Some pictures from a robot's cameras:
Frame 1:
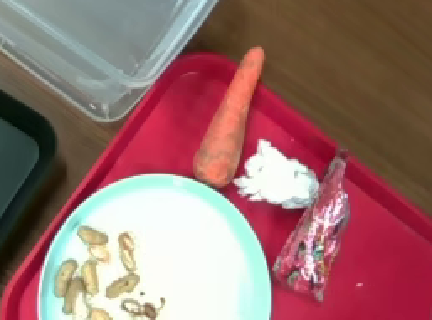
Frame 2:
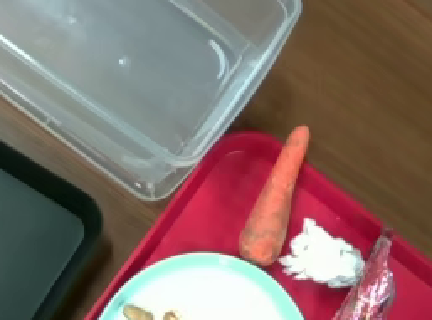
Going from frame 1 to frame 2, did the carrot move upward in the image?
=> No.
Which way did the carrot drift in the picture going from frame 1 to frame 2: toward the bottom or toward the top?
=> Toward the bottom.
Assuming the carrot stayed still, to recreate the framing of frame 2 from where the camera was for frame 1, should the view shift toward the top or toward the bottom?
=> Toward the top.
